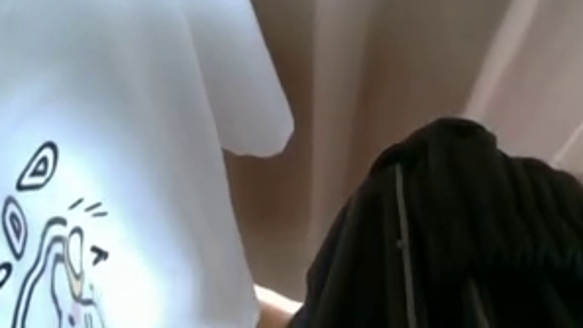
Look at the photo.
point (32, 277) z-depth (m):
0.389
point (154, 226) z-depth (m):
0.530
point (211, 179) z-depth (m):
0.545
